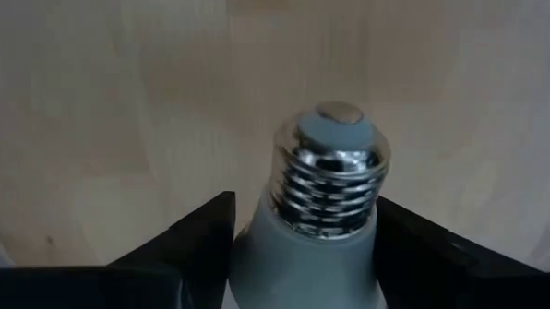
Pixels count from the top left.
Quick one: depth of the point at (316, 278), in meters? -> It's roughly 0.074 meters from the lens.
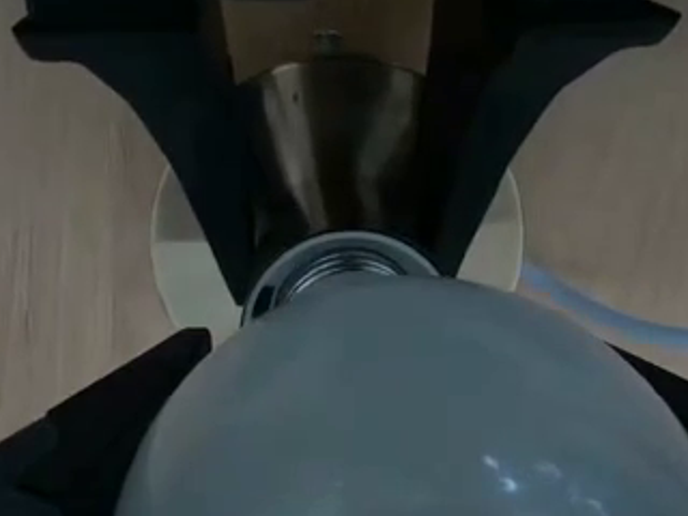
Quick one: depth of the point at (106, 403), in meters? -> It's roughly 0.077 meters from the lens.
